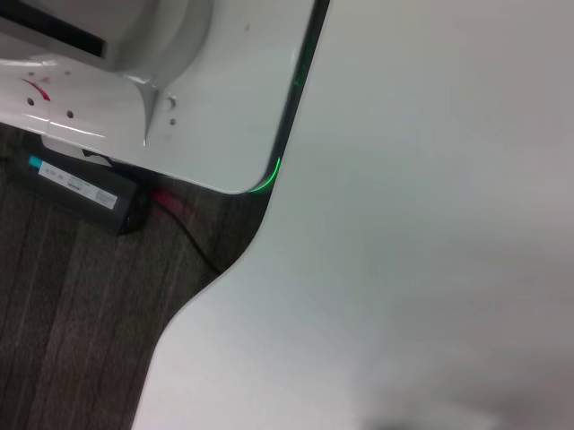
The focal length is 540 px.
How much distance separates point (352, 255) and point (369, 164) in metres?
0.032

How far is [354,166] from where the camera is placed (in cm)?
18.3

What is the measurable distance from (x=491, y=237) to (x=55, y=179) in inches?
33.58

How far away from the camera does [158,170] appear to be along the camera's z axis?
0.693m

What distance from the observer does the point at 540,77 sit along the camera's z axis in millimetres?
172

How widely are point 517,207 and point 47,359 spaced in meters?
1.020

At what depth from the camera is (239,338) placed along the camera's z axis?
0.637ft

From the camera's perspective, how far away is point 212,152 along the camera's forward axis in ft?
2.215

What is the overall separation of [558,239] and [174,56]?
1.788 ft

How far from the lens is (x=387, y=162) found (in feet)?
0.595

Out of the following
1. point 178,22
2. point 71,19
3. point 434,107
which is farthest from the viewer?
point 178,22

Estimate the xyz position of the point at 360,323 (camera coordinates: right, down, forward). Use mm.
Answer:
(23, 37, 188)

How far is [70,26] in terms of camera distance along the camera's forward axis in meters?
0.498

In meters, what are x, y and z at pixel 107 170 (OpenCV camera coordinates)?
(-0.299, -0.076, 0.881)

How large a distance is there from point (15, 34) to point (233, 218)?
517 millimetres

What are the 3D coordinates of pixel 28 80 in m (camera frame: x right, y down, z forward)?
(-0.334, -0.174, 0.693)

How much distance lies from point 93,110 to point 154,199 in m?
0.277

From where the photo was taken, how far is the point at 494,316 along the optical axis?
0.181 m

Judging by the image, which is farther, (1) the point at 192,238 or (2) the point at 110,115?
(1) the point at 192,238

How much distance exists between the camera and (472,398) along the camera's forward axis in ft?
0.607

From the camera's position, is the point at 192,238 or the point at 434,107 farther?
the point at 192,238

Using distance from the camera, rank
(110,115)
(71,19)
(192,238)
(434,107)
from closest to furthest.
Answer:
1. (434,107)
2. (71,19)
3. (110,115)
4. (192,238)

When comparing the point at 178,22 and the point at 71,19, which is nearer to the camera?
the point at 71,19
